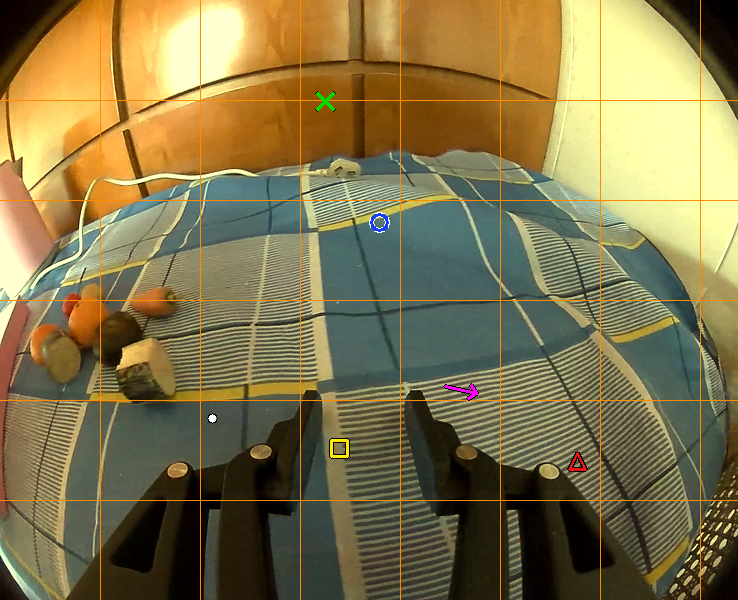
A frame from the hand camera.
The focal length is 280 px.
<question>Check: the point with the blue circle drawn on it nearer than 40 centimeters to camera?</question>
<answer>yep</answer>
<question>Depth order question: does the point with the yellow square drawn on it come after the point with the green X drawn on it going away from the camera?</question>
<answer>nope</answer>
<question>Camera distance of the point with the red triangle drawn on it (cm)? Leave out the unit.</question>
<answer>10.0</answer>
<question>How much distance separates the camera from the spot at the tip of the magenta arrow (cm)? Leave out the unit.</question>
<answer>13.4</answer>
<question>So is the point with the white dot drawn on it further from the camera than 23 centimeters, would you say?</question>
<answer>nope</answer>
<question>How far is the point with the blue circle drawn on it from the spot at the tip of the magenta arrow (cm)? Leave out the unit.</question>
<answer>16.4</answer>
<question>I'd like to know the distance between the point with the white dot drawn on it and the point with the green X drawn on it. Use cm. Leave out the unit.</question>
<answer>43.5</answer>
